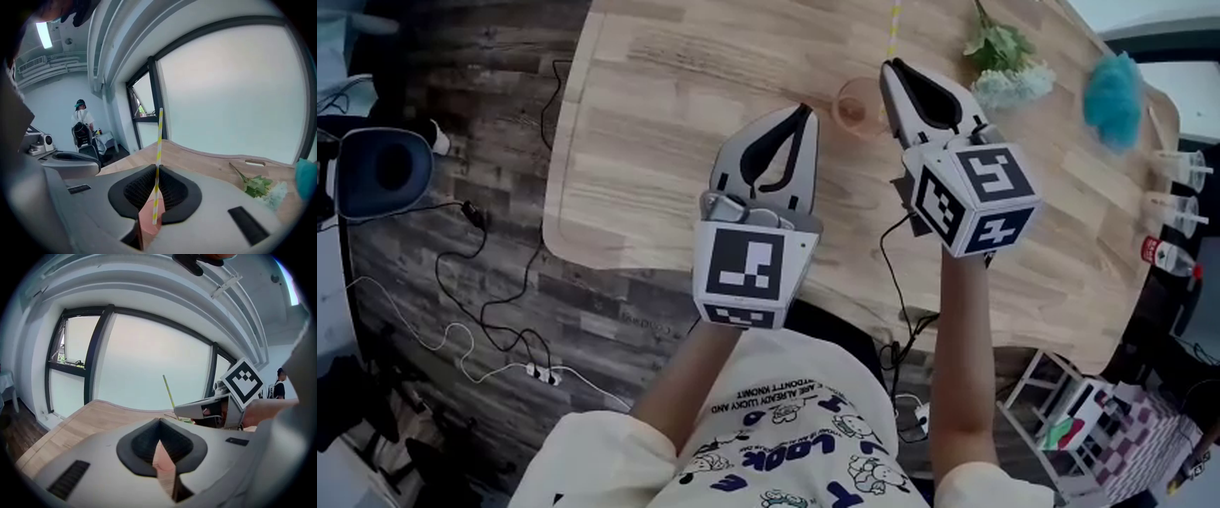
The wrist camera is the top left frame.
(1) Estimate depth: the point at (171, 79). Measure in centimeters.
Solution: 79.2 cm
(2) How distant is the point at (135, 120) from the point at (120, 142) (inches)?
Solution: 44.1 in
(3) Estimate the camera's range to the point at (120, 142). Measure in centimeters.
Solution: 216.4 cm
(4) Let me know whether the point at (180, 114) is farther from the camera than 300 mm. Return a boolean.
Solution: true
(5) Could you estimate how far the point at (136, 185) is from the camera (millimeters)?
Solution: 61 mm
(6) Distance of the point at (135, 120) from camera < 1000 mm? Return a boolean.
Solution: false
